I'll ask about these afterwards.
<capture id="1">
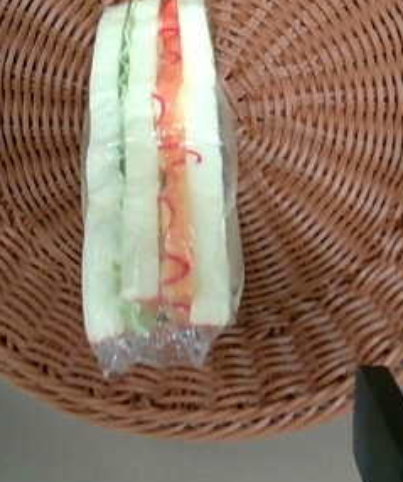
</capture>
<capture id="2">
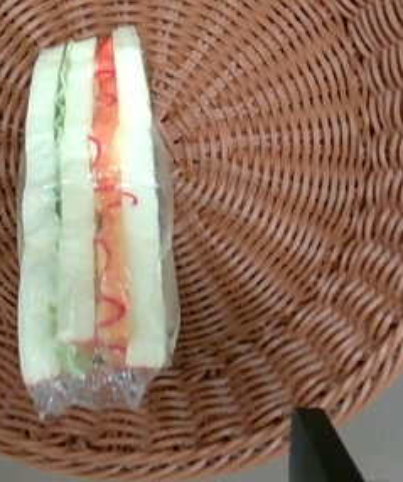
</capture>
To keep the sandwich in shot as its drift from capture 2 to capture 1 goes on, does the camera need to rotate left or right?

Right.

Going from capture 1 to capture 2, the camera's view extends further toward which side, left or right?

Right.

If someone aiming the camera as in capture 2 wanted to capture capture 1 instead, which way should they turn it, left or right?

Left.

